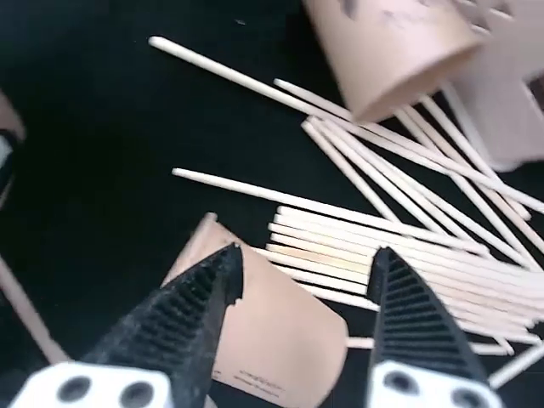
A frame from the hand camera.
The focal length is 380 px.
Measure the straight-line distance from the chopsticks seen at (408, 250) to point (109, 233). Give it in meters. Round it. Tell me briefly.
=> That's roughly 0.18 m.
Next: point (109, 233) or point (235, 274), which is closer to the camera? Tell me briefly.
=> Point (235, 274).
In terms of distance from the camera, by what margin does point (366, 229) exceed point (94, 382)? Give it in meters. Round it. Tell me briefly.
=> Point (366, 229) is 0.16 m farther back.
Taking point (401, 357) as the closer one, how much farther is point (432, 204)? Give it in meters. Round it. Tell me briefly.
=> Around 0.15 m deeper.
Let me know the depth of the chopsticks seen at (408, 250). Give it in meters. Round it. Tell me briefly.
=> I'd say 0.23 m.
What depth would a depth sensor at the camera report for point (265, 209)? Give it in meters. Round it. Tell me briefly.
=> 0.23 m.
